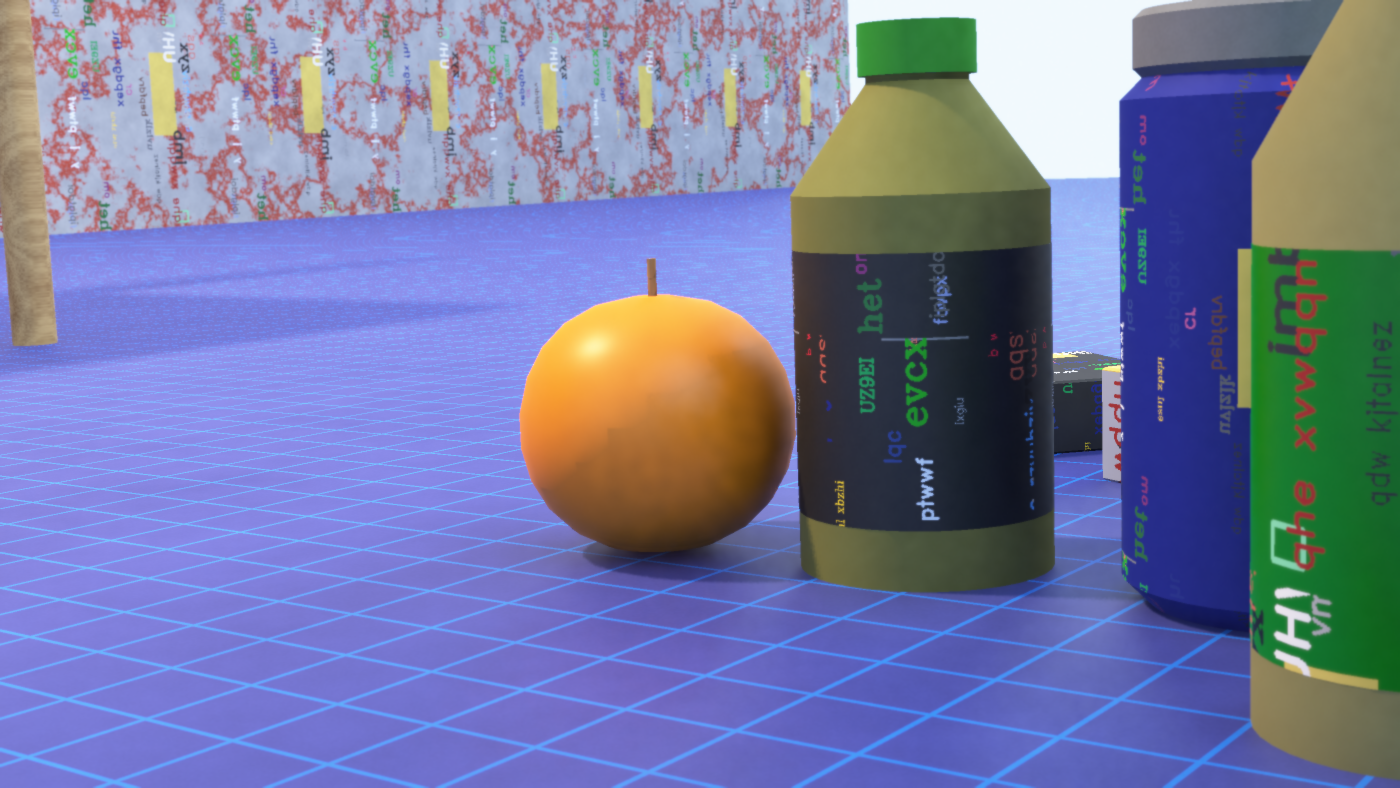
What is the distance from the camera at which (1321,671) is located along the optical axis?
1.011 ft

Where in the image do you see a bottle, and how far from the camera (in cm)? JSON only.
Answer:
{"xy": [923, 330], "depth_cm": 43.2}

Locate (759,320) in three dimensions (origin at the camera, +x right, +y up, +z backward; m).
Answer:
(0.038, 0.047, -1.171)

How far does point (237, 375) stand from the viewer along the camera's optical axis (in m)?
0.964

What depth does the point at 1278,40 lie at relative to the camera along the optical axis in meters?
0.373

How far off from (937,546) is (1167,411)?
0.070 m

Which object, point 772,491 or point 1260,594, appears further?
point 772,491

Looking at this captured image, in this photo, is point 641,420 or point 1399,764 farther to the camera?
point 641,420

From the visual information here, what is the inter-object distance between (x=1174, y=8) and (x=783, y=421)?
5.97 inches

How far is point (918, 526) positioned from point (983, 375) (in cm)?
4.0

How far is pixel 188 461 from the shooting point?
0.682 m

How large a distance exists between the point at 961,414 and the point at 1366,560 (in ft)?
0.475

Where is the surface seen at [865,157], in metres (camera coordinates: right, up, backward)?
(0.040, 0.057, -0.438)

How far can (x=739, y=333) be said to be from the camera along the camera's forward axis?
479 mm

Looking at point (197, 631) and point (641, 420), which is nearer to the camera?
point (197, 631)

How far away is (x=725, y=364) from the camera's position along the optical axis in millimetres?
469

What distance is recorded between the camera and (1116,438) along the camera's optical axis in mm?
570

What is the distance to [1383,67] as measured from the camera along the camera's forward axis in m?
0.296
